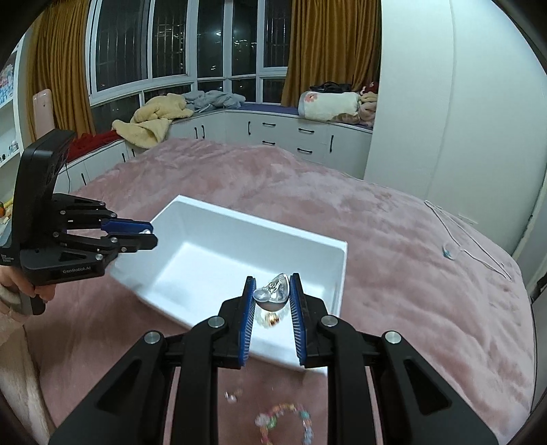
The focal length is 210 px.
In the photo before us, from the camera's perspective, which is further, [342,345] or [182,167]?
[182,167]

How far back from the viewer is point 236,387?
0.21m

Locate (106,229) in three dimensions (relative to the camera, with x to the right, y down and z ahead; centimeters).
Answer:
(-17.2, 0.2, 16.8)

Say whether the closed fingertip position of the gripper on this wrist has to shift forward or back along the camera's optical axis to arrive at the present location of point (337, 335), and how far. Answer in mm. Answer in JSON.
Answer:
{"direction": "back", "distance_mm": 60}

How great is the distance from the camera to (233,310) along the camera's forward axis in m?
0.09

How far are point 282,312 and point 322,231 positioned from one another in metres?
0.20

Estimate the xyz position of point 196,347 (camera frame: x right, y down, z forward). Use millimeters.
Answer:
(-28, 43, 63)

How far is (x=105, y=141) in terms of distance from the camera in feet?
3.40

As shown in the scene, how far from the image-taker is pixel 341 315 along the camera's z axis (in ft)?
0.97

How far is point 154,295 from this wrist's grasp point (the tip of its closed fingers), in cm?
15.4

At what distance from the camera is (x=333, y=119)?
4.272 feet

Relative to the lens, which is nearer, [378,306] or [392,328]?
[392,328]

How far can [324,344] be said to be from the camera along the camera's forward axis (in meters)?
0.07

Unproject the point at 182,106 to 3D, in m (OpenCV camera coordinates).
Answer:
(-0.770, -1.031, 1.456)

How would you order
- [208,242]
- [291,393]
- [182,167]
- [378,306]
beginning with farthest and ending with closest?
1. [182,167]
2. [208,242]
3. [378,306]
4. [291,393]

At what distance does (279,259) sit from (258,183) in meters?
0.31

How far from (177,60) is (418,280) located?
2775 millimetres

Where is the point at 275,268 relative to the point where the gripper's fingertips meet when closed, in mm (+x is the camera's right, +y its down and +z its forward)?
(3, 32, 220)

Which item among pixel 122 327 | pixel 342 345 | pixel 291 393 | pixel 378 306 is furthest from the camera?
pixel 378 306

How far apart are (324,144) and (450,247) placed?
127.5cm

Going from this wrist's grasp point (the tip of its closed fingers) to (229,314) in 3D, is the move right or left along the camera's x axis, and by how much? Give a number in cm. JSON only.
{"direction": "left", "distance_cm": 2.1}

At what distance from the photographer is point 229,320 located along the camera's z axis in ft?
0.27

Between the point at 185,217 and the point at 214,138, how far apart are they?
1758 mm

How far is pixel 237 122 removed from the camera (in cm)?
180.8

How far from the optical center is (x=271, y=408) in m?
0.19

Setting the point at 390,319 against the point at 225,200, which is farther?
the point at 225,200

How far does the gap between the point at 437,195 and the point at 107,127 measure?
2.68 meters
